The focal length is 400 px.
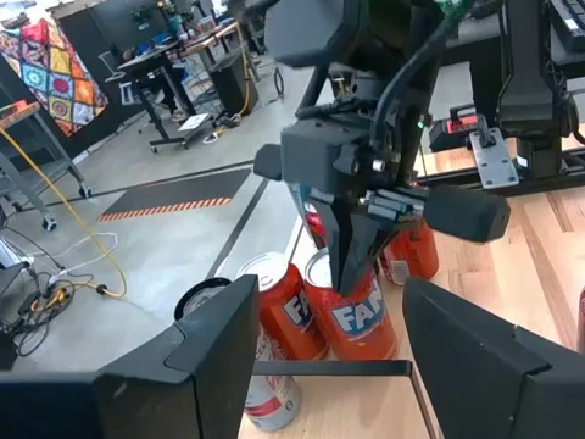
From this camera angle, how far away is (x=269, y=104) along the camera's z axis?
4.436m

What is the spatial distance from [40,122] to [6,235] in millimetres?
1142

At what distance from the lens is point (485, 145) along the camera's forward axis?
0.685 metres

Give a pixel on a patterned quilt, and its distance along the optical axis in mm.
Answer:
(48, 55), 5038 mm

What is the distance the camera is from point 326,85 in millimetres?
281

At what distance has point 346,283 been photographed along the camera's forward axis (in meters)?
0.300

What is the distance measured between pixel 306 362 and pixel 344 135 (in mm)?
147

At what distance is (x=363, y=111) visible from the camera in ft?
0.859

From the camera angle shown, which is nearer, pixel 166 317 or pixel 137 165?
pixel 166 317

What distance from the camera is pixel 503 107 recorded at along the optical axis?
523 millimetres

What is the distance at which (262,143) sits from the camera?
11.766ft

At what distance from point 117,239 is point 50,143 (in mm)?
1681

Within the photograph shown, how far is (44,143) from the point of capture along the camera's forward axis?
390.7cm

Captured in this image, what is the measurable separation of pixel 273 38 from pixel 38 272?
3.395m

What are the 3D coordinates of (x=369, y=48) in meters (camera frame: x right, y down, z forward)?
(0.043, -0.096, 0.221)

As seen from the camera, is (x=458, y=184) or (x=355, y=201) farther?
(x=458, y=184)

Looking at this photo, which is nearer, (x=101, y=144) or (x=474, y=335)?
(x=474, y=335)

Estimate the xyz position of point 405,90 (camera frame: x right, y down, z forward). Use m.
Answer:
(0.071, -0.081, 0.249)
